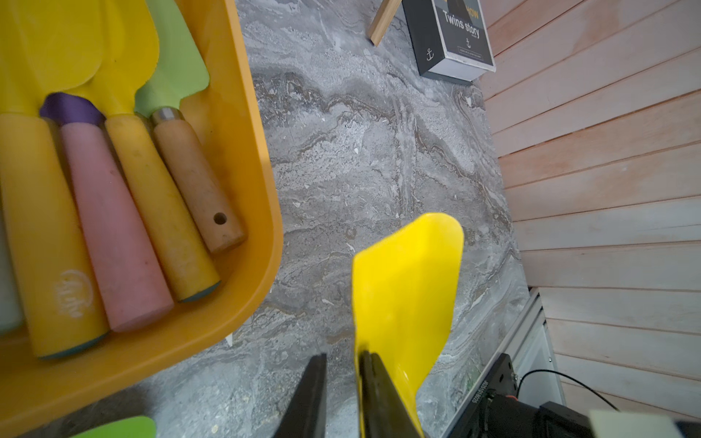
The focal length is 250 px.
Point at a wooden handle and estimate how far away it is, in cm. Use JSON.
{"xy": [176, 137], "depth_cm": 14.5}
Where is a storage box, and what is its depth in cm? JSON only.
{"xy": [446, 25], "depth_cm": 33.5}
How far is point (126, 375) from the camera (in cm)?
9.1
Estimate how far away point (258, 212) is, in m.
0.135
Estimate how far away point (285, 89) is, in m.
0.219
